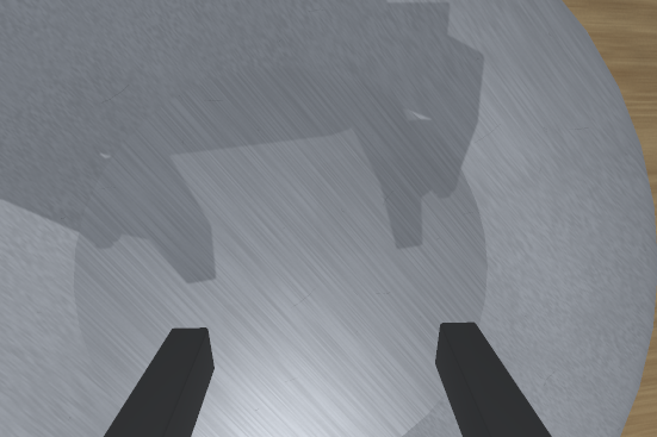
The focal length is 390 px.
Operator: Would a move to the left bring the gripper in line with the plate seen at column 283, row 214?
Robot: Yes
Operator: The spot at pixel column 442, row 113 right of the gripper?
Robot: Yes
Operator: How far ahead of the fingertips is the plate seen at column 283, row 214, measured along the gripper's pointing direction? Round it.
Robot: 4 cm
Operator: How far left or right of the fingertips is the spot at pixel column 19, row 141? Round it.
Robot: Left 9 cm
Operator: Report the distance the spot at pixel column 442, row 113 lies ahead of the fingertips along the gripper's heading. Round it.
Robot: 6 cm
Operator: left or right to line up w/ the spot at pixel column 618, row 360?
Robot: Right
